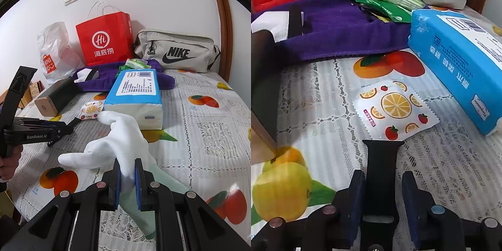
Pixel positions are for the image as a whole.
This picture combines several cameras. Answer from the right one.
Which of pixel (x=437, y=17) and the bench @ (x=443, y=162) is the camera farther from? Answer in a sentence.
In terms of distance to the camera, between pixel (x=437, y=17) and the bench @ (x=443, y=162) the larger belongs to pixel (x=437, y=17).
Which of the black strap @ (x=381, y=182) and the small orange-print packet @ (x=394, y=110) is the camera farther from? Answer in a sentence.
In terms of distance to the camera, between the black strap @ (x=381, y=182) and the small orange-print packet @ (x=394, y=110) the larger belongs to the small orange-print packet.
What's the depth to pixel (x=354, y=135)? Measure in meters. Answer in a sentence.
Pixel (x=354, y=135) sits 0.14 m from the camera.
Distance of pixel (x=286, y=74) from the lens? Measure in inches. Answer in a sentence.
Looking through the camera, pixel (x=286, y=74) is about 7 in away.
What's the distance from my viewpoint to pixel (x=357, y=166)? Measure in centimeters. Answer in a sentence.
The camera is separated from pixel (x=357, y=166) by 13 cm.
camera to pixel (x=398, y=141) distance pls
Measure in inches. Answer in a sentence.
Pixel (x=398, y=141) appears at a camera distance of 6 in.
